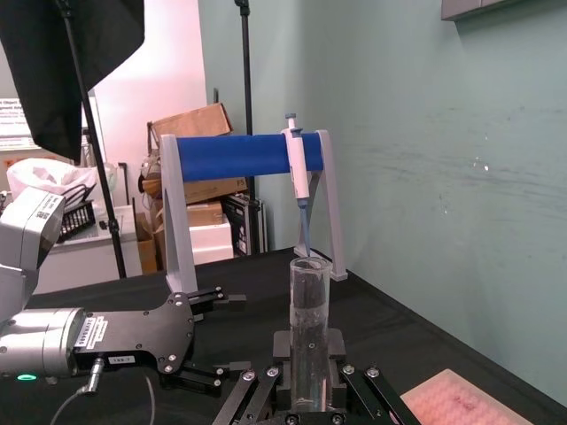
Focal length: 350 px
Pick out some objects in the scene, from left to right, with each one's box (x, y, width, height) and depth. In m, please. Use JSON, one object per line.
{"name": "black softbox", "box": [0, 0, 144, 161], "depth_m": 0.889}
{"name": "white plastic bag", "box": [6, 158, 91, 41], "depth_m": 1.236}
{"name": "black crate", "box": [58, 201, 38, 42], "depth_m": 1.168}
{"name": "cardboard box", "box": [136, 213, 22, 61], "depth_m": 2.034}
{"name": "cardboard box", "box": [143, 104, 104, 100], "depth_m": 1.710}
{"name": "cardboard box", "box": [153, 216, 79, 53], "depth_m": 1.694}
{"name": "white box", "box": [193, 244, 41, 21], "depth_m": 1.695}
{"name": "white pipette", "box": [282, 113, 28, 143], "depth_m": 0.585}
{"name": "pink pipette tip rack", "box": [402, 369, 130, 56], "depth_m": 0.313}

